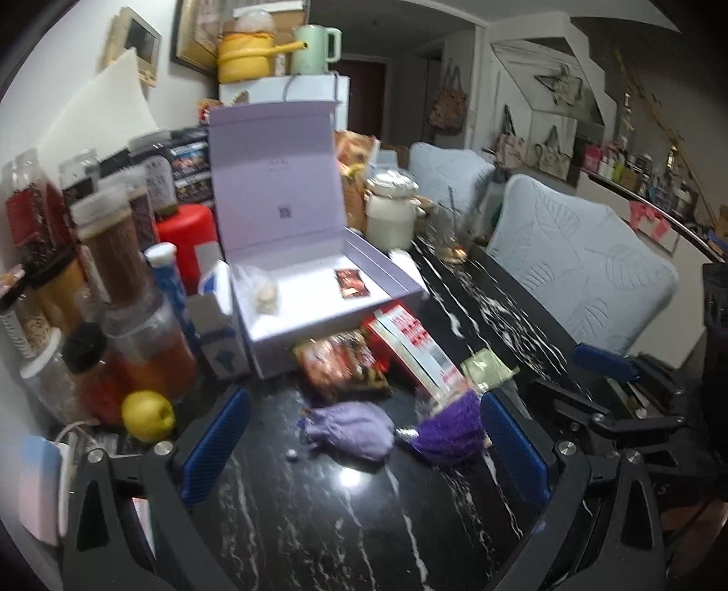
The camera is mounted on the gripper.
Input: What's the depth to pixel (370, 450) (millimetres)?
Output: It's 211 mm away.
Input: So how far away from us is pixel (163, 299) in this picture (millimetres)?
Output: Approximately 220 mm.
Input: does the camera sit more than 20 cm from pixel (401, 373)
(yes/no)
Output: yes
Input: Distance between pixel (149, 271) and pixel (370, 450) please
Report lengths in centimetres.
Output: Just about 27 cm.
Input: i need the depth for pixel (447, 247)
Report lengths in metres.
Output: Roughly 0.52 m from the viewpoint.
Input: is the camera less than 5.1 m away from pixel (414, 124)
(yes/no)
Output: yes
